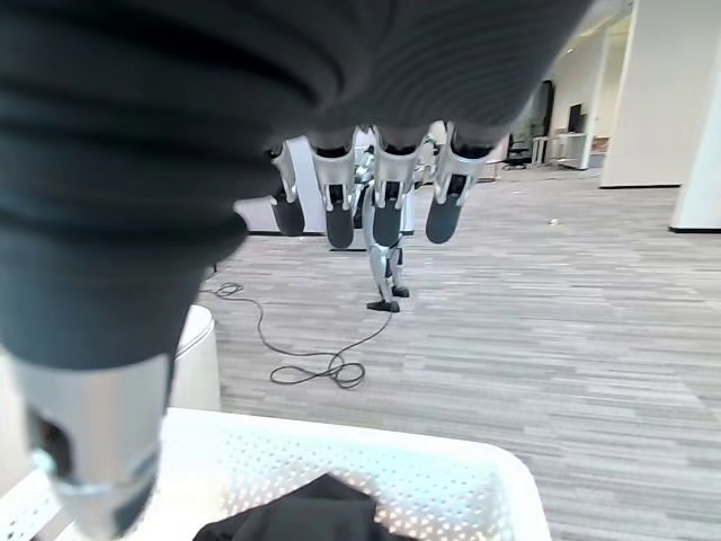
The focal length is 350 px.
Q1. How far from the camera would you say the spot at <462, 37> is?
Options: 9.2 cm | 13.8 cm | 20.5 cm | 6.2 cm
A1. 6.2 cm

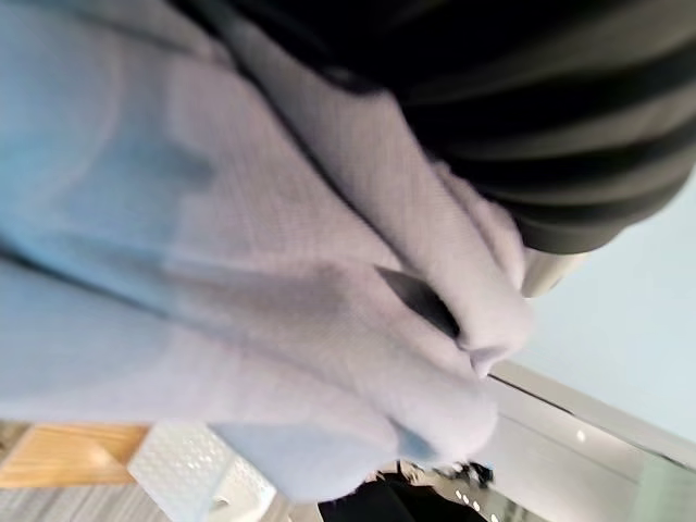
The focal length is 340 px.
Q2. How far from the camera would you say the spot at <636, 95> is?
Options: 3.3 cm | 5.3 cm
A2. 5.3 cm

